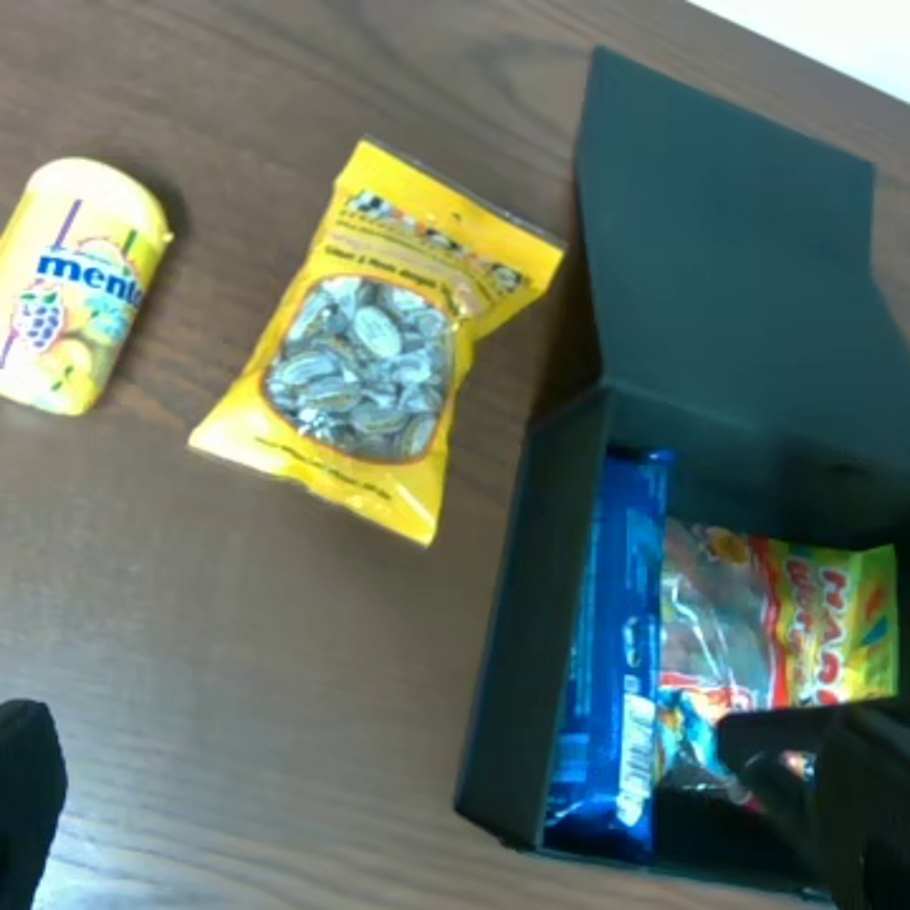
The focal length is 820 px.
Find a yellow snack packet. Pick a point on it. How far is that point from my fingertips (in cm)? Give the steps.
Where the fingertips would meet: pixel (423, 747), depth: about 9.5 cm
Yellow snack packet: pixel (428, 266), depth: about 36.9 cm
Forward = object depth - fingertip depth = 36.9 - 9.5 = 27.4 cm
Right of the fingertips: about -0.1 cm
Down from the fingertips: about -11.9 cm
Distance = sqrt(forward^2 + right^2 + down^2) = sqrt(27.4^2 + (-0.1)^2 + (-11.9)^2) = 29.9 cm
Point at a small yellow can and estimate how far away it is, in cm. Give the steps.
Pixel: (51, 307)
Opposite edges: (11, 398), (114, 171)
Span in pixels = sqrt((114 - 11)^2 + (398 - 171)^2) = 249 px
Real span: about 9.7 cm
Depth = focal length * real span / span in pixels = 820 * 9.7 / 249 = 31.9 cm
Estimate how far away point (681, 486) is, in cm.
41.1
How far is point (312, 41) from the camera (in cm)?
42.4
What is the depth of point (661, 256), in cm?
41.6
